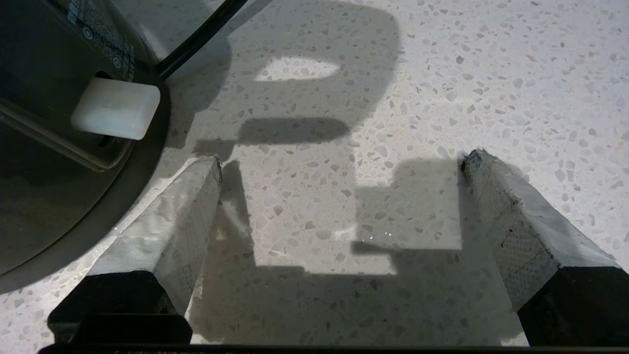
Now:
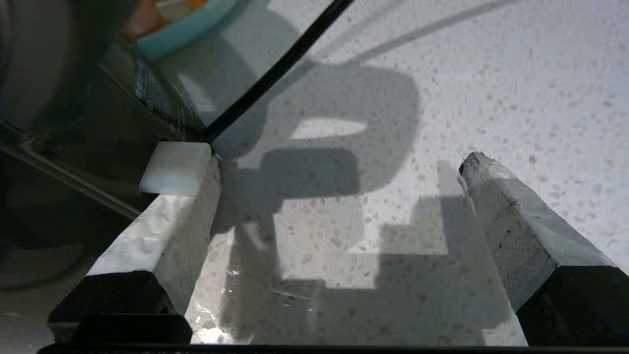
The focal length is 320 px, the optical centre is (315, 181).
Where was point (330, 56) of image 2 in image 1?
out of view
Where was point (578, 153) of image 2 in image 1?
[501, 48]
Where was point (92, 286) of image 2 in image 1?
on the gripper
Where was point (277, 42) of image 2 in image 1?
out of view
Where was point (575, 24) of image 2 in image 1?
out of view
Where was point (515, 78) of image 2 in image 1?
out of view
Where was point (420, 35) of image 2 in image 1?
out of view
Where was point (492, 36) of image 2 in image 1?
out of view
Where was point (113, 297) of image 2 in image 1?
on the gripper
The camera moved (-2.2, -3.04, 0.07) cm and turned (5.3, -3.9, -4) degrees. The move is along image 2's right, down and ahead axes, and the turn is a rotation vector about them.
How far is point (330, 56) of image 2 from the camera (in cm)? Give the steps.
In image 1: out of view, so can't triangulate
Depth by eye ~ 20.4 cm
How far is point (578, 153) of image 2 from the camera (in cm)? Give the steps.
In image 1: (501, 48)
Lens distortion: small
With the camera's turn undone = (501, 48) rotated by (-5.3, 3.9, 4) degrees = (533, 91)
Disparity in y = 91 - 153 = -62 px
Pixels from centre = 91 - 181 = -90 px
Depth = (focal length * move down - pixels from centre * move ahead) / disparity = (320 * (-3.04) - (-90) * 0.07) / (-62) = (-972.8 - (-6.3)) / (-62) = -966.5 / (-62) = 15.6 cm
